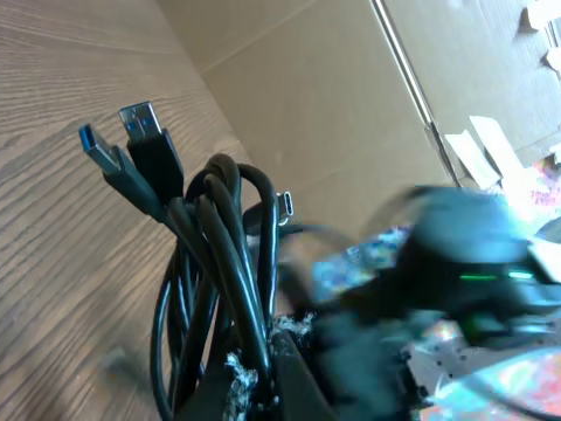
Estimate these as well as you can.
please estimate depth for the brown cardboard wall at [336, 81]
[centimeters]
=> Roughly 92.0 cm.
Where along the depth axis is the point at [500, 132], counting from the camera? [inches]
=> Close to 37.9 in.
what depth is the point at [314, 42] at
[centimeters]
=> The camera is 89.5 cm from the point at [314, 42].
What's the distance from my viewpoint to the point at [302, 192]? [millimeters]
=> The camera is 1017 mm from the point at [302, 192].
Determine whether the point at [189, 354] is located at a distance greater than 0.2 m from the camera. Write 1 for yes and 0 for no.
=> 0
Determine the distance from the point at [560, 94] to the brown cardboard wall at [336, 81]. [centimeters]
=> My estimate is 54.0 cm.
